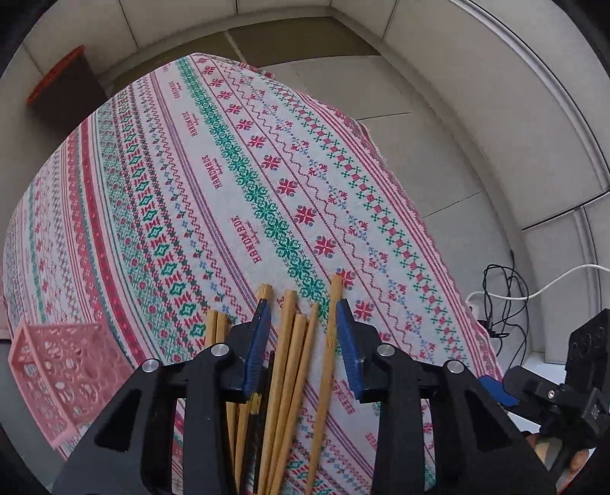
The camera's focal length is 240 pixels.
what is distance of the surface at x=323, y=80 to the camera
I need it in m.
Answer: 0.559 meters
how much further back is the surface at x=333, y=224 compared to the surface at x=394, y=375
I need it in m.
Answer: 0.119 meters
What depth would a depth sensor at the camera report for the surface at x=140, y=211? I need it in m.
Answer: 0.174 meters
What distance is there between the surface at x=140, y=211 and the surface at x=394, y=375? I need it in m.
Answer: 0.222 meters
distance camera the surface at x=257, y=262
I need it in m.
Answer: 0.174 meters
i need the depth for the surface at x=282, y=179
I need it in m.
Answer: 0.190 meters
